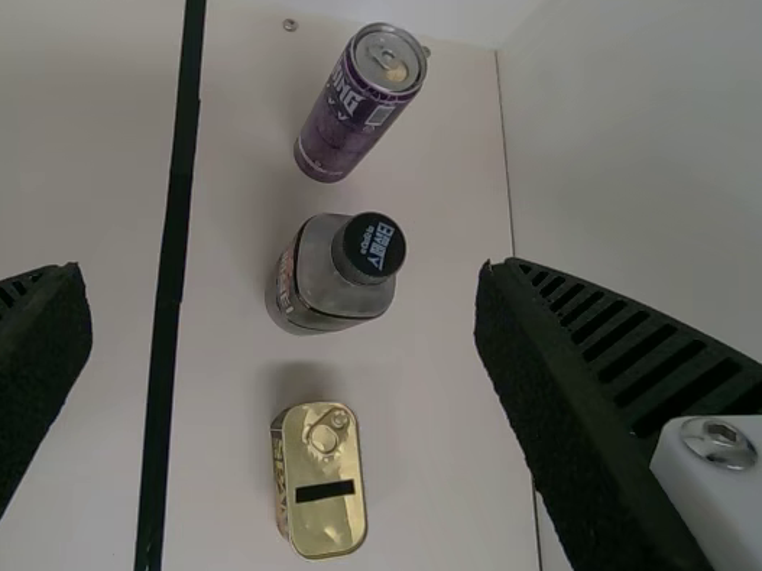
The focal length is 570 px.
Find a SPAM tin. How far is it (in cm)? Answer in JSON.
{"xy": [324, 482], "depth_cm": 38.7}
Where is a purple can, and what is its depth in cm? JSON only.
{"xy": [359, 103], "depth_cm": 38.2}
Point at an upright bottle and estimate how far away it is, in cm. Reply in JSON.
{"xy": [330, 279], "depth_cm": 33.8}
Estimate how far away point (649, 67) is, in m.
0.409
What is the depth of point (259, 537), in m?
0.407
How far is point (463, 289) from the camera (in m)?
0.514
